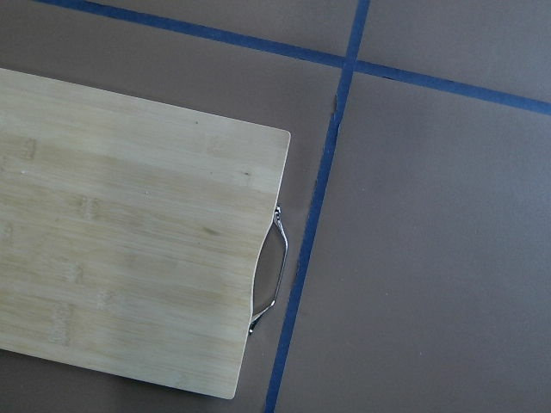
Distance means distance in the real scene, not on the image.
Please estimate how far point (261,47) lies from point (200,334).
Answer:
About 26.1 cm.
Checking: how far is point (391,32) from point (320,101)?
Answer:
Around 8.8 cm, point to point.
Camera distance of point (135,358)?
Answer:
I'd estimate 35.5 cm.
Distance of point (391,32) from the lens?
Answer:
Looks like 35.5 cm.
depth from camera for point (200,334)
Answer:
Maybe 35.3 cm.
